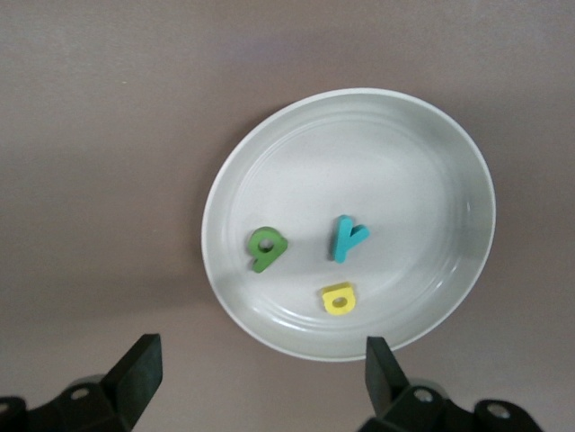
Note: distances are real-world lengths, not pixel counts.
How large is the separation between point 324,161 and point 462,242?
0.384 feet

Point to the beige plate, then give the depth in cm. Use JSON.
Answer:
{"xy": [423, 161], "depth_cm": 23.4}

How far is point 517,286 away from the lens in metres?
0.284

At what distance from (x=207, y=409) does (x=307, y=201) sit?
0.211m

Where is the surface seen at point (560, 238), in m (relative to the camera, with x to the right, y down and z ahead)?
(0.213, 0.016, 0.271)

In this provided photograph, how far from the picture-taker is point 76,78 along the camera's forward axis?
0.681 feet

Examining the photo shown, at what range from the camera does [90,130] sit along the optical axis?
218 mm

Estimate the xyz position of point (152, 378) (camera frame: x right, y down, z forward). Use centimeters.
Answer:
(-5.6, 6.5, 14.0)

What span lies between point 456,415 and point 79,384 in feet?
0.383

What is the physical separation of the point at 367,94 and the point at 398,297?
0.514 ft

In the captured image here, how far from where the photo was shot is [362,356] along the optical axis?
268 millimetres

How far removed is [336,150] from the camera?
23.0 centimetres

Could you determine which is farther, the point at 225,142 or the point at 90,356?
the point at 90,356

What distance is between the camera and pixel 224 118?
0.222 metres

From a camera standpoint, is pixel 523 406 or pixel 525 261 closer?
pixel 525 261

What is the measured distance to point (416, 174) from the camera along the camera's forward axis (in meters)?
0.239

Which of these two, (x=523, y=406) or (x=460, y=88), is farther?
(x=523, y=406)

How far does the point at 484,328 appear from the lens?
0.297 metres
